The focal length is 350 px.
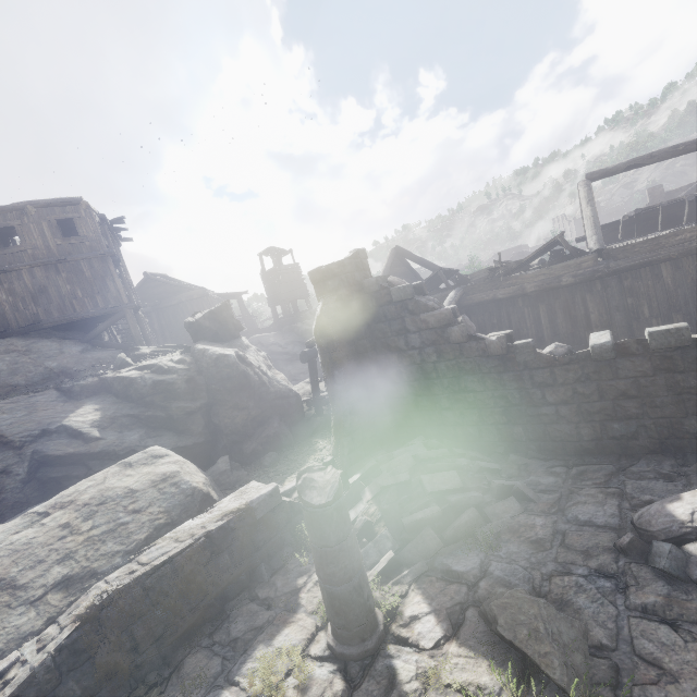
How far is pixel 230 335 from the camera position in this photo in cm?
1717

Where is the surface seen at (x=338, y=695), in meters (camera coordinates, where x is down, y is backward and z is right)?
(3.92, -3.94, -0.12)

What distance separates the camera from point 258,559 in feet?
20.5

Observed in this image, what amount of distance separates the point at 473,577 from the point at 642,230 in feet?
62.9

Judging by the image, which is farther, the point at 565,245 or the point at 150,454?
the point at 565,245

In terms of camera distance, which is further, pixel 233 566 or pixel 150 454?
pixel 150 454

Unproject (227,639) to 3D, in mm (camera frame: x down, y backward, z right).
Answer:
(4222, -5051, -1760)

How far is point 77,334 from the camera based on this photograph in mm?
17938

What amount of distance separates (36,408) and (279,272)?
3019cm

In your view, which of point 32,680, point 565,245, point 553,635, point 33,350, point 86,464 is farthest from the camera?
point 33,350

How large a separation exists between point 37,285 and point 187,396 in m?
11.0

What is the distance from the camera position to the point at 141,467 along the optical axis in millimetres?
8727

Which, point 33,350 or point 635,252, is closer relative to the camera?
point 635,252

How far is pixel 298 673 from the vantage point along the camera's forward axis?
4293mm

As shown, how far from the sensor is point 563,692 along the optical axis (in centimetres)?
342

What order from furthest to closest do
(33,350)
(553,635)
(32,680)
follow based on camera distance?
1. (33,350)
2. (32,680)
3. (553,635)

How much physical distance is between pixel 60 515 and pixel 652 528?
34.5 ft

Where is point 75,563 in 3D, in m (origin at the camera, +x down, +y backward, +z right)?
(3.92, -6.35, -4.97)

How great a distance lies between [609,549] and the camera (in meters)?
4.83

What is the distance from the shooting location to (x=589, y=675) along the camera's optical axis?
3.48 meters

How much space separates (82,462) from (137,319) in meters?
11.9

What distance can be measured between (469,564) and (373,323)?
576 cm

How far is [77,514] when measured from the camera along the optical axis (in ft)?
23.8
